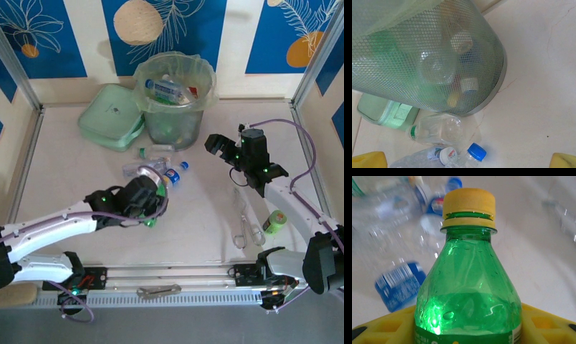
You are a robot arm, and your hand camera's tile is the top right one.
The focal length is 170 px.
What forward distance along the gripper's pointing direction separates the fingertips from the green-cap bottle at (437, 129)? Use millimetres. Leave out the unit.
187

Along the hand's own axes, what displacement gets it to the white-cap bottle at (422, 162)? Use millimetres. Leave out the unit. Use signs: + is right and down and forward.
(-87, +179, +164)

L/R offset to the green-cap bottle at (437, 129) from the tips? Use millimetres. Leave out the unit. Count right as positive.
-57

